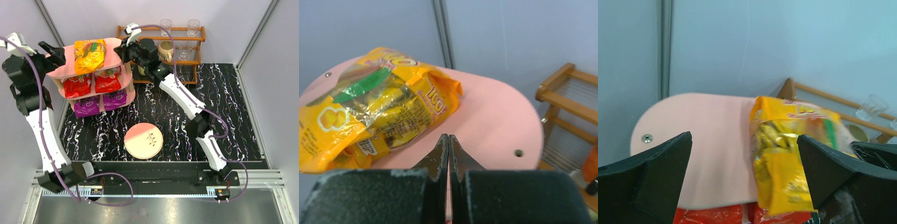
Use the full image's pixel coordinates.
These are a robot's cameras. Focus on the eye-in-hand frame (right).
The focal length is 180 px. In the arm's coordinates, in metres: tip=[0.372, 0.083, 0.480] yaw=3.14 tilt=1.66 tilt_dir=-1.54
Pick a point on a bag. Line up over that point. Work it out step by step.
Bag: pixel (789, 158)
Going straight down, the gripper lands at: (718, 190)
Error right in the image ≈ 0.074 m
Error up in the image ≈ 0.029 m
Image right, in the arm's axes = (cos(yaw), sin(yaw)) = (cos(3.14), sin(3.14)) = (-1.000, 0.002)
Image up, in the arm's axes = (-sin(yaw), cos(yaw)) = (-0.002, -1.000)
Move = error right × image right + error up × image up = 0.074 × (-1.000, 0.002) + 0.029 × (-0.002, -1.000) = (-0.074, -0.029) m
Goal = tip + move = (0.372, 0.083) + (-0.074, -0.029) = (0.298, 0.054) m
Distance to move = √((-0.074)² + (-0.029)²) = 0.079 m
Already lined up (within 0.02 m)? 0.079 ≥ 0.02, so no
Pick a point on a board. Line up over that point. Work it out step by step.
Board: pixel (700, 148)
Going straight down, the gripper lands at: (718, 190)
Error right in the image ≈ -0.032 m
Error up in the image ≈ 0.053 m
Image right, in the arm's axes = (cos(yaw), sin(yaw)) = (cos(3.14), sin(3.14)) = (-1.000, 0.002)
Image up, in the arm's axes = (-sin(yaw), cos(yaw)) = (-0.002, -1.000)
Move = error right × image right + error up × image up = -0.032 × (-1.000, 0.002) + 0.053 × (-0.002, -1.000) = (0.032, -0.053) m
Goal = tip + move = (0.372, 0.083) + (0.032, -0.053) = (0.404, 0.030) m
Distance to move = √(0.032² + (-0.053)²) = 0.062 m
Already lined up (within 0.02 m)? 0.062 ≥ 0.02, so no
